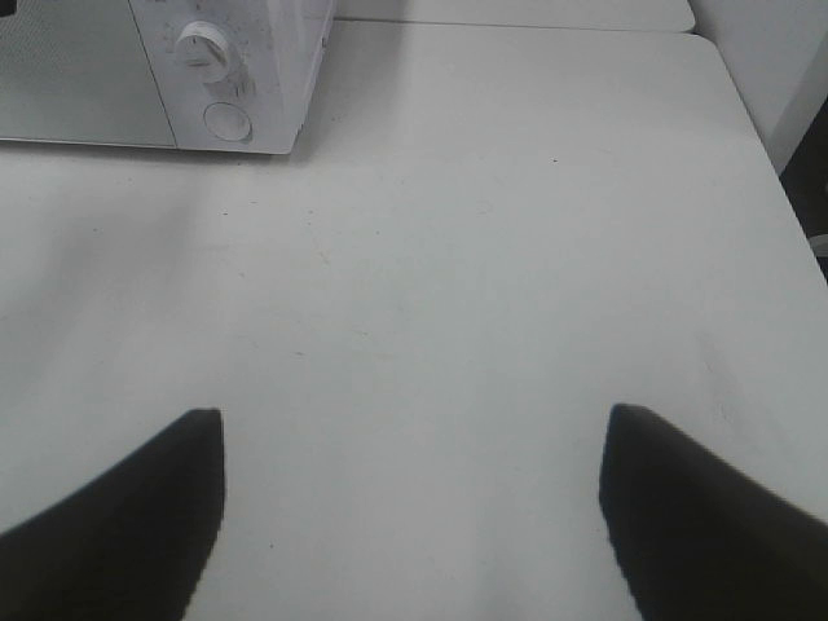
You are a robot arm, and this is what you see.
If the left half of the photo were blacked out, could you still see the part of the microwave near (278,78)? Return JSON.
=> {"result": "no"}
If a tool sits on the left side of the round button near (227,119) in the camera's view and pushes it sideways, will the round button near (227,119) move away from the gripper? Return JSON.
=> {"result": "no"}
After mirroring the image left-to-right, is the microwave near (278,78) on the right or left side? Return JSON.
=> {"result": "right"}
